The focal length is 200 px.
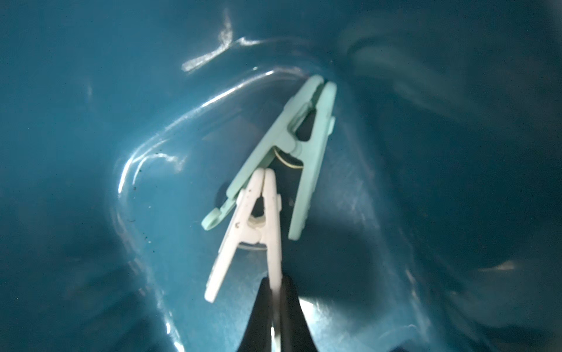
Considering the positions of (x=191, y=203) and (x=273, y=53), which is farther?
(x=191, y=203)

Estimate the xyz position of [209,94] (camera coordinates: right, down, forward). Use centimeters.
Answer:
(-3.0, -3.3, 8.8)

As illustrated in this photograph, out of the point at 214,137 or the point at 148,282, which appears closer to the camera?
the point at 214,137

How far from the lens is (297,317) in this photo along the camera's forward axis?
68 mm

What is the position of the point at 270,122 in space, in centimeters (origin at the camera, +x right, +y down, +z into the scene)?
(-0.3, -2.1, 8.5)

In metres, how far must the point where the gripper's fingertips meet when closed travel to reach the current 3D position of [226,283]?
0.029

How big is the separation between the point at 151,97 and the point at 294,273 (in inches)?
3.75

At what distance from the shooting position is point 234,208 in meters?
0.096

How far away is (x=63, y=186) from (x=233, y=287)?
3.59 inches

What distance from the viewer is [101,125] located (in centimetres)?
8.2

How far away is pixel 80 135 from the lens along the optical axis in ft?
0.265

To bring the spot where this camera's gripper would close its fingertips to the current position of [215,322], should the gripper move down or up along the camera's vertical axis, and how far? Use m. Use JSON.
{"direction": "down", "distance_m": 0.025}

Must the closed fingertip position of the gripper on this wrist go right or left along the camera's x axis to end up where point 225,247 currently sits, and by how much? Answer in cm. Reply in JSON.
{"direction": "left", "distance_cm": 2.3}

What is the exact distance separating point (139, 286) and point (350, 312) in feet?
0.371

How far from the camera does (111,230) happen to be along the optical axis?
0.107 metres

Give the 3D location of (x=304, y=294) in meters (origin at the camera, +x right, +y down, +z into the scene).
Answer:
(0.013, 0.053, 0.093)

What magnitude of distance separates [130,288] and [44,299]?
3.2 cm

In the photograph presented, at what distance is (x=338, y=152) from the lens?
8.0 cm

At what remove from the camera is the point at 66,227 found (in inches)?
3.66

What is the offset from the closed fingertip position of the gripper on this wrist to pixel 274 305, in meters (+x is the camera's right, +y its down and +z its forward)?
(-0.002, -0.001, -0.016)

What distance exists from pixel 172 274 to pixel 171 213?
34 millimetres

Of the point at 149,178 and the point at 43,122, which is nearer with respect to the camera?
the point at 43,122

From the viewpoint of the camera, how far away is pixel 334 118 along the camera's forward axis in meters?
0.077

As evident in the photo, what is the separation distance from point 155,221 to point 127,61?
76mm

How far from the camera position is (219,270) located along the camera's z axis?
9.0 cm
